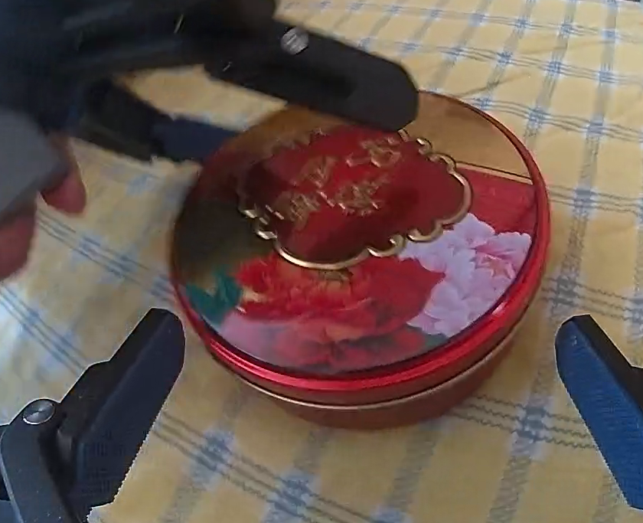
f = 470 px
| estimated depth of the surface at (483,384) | 13.8 cm |
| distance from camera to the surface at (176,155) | 18.8 cm |
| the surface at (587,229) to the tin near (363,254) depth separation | 4.4 cm |
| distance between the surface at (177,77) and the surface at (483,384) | 26.6 cm |
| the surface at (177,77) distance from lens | 29.0 cm |
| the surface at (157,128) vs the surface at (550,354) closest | the surface at (550,354) |
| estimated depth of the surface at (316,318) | 10.9 cm |
